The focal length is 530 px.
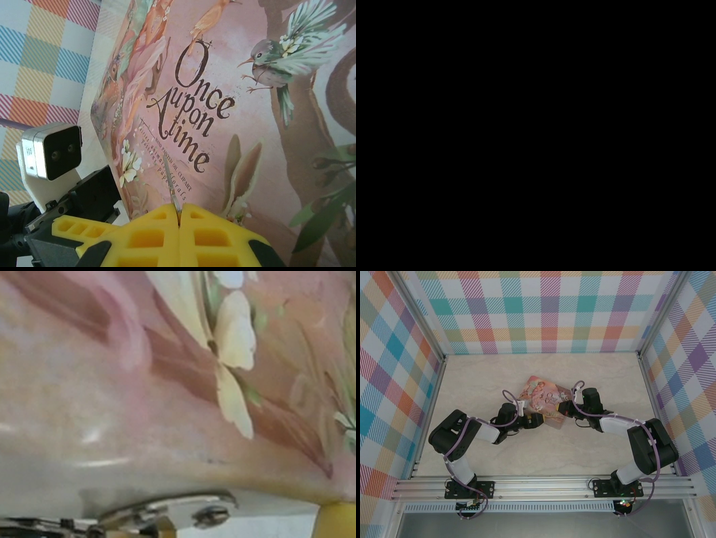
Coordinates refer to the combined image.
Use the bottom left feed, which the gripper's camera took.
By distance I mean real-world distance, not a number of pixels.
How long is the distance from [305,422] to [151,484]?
37 millimetres

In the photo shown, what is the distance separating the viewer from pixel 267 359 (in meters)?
0.082

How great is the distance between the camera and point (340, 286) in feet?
0.416

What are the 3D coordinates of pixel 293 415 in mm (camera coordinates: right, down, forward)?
(17, 1, 85)

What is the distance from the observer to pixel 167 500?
67mm

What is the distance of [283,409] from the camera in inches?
3.26

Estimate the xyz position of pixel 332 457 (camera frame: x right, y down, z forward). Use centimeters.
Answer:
(2.5, 0.8, 9.6)

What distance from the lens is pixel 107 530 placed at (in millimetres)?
72

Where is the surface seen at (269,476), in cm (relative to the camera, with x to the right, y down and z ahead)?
(1.2, 0.9, 7.5)

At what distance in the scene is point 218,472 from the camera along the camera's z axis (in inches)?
2.56

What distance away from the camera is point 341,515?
0.308 feet

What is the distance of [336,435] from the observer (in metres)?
0.100

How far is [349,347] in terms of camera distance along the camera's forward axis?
0.396 feet
